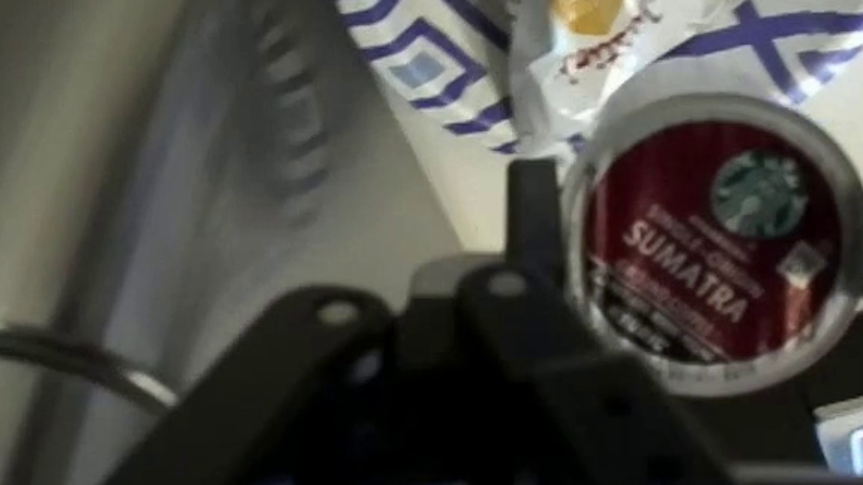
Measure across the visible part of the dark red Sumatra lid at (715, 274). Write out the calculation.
True size ≈ 4.4 cm
Endpoints: (712, 93), (718, 396)
Apparent size = √((718 - 712)² + (396 - 93)²) = 303 px
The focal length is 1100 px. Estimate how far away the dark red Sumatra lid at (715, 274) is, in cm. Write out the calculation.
Depth = focal length · true size / apparent size = 1100 · 4.4 / 303 = 16.0 cm
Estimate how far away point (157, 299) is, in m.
0.183
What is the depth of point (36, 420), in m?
0.149
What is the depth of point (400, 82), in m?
0.282
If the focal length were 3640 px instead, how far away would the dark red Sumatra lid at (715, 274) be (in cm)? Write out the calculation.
Depth = focal length · true size / apparent size = 3640 · 4.4 / 303 = 52.9 cm
